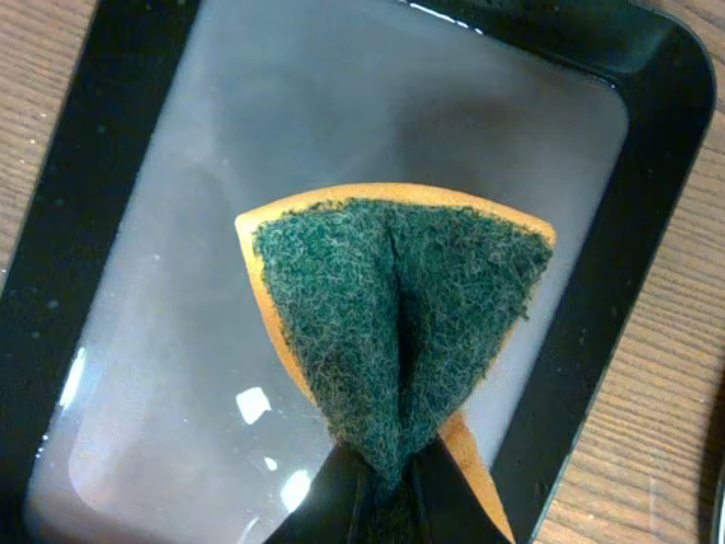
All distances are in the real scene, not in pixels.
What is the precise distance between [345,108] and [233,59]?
0.151ft

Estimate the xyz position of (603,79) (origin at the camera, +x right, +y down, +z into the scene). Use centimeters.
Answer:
(9.0, -7.2, 17.7)

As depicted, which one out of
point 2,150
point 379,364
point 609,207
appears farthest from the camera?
point 2,150

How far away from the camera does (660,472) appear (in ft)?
0.62

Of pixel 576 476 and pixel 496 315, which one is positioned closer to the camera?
pixel 496 315

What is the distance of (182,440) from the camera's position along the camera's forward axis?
200mm

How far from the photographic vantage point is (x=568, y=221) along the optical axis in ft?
0.60

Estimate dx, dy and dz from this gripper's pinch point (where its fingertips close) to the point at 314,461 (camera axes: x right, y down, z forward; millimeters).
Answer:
(-23, 42, 102)

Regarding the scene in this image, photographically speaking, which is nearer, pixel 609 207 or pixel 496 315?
pixel 496 315

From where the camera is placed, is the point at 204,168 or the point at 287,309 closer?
the point at 287,309

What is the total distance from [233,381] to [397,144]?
11.3cm

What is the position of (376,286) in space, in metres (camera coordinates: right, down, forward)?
(0.003, 0.003, 0.087)

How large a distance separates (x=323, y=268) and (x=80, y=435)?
0.17 metres

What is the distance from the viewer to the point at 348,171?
0.19 meters

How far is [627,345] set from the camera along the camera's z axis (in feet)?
0.62

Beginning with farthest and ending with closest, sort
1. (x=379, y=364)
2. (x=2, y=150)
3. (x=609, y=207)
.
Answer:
1. (x=2, y=150)
2. (x=609, y=207)
3. (x=379, y=364)

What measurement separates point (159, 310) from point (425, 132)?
124mm

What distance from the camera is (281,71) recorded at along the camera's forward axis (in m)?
0.19

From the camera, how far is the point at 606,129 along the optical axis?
180 mm

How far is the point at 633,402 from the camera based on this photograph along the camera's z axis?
0.622 feet

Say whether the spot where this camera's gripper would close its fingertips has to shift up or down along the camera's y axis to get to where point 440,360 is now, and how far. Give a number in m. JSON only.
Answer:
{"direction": "up", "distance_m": 0.019}

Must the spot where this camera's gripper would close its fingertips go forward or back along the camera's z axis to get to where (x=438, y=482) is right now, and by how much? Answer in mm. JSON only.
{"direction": "back", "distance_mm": 28}

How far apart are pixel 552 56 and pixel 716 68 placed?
0.214 feet

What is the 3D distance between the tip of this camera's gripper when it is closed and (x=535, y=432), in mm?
98

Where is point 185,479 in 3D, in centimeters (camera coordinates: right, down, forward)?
(-7.1, 8.4, 20.1)

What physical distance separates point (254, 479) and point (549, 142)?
0.577 ft

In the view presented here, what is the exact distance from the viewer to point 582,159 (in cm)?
18.2
